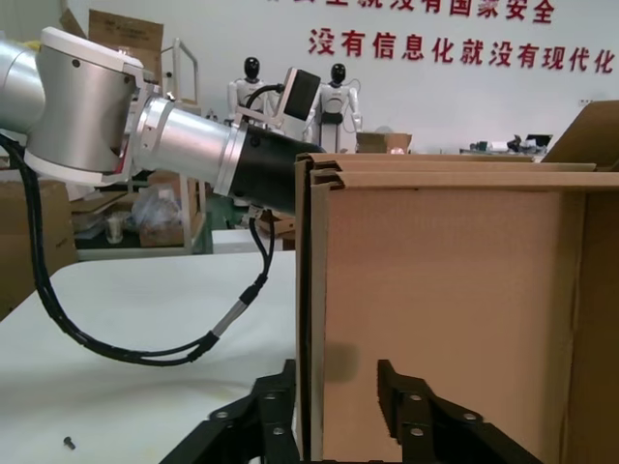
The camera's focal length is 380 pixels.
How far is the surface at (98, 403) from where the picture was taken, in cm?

36.9 cm

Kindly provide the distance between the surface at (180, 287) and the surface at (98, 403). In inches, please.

10.6 in

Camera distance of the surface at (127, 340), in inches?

18.6 in

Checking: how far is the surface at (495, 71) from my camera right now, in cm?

413.6 cm

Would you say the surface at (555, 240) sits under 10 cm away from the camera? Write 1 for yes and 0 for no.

0

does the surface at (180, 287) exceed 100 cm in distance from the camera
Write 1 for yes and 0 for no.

0

